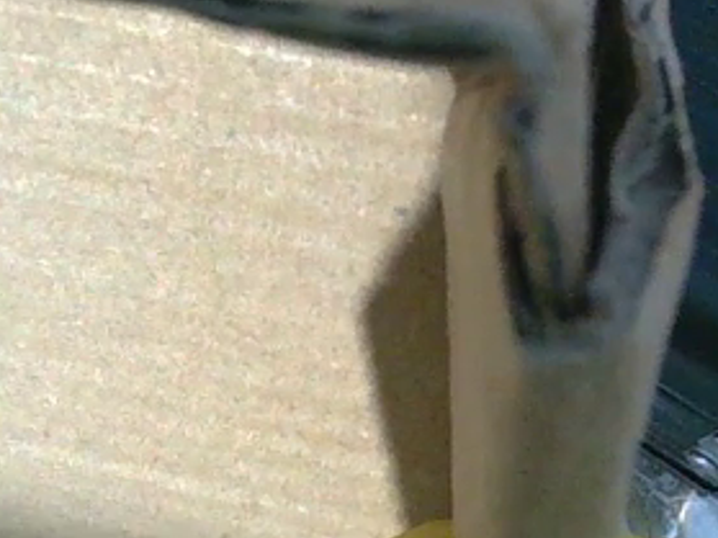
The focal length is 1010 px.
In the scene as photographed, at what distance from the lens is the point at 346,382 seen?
0.348 feet

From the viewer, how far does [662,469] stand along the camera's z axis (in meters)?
0.196

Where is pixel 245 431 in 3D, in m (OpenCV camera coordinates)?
(-0.012, 0.017, 0.112)

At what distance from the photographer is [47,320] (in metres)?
0.110

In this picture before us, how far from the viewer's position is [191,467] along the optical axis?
0.116m

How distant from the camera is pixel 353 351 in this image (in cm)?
10.4

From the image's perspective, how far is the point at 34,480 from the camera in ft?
0.401

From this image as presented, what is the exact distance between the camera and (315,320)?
0.103m

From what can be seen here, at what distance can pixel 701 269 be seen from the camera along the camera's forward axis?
5.54 inches

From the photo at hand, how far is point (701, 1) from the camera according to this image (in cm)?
15.8
